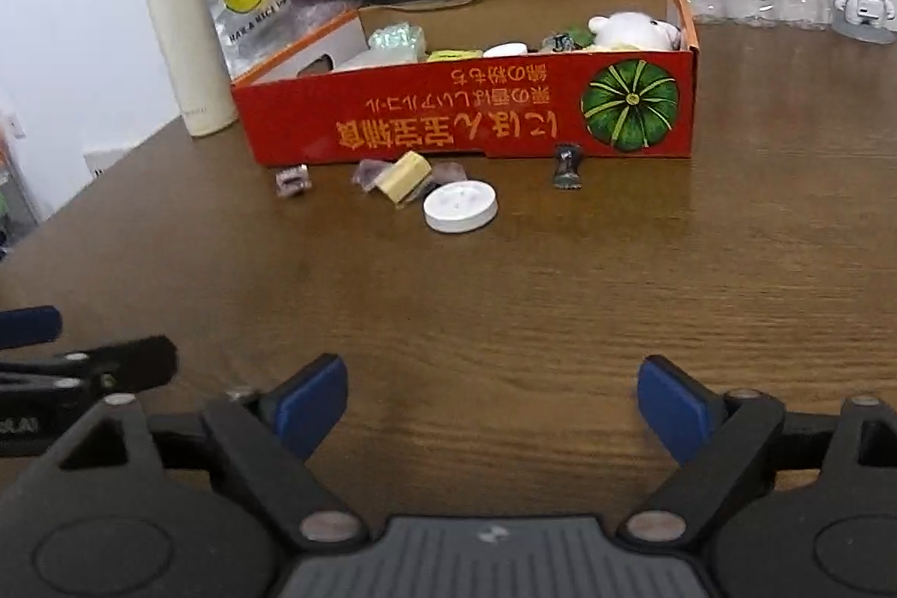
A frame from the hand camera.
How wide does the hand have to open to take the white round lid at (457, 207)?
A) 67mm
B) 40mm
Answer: B) 40mm
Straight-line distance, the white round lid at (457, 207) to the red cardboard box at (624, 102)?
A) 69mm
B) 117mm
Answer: B) 117mm
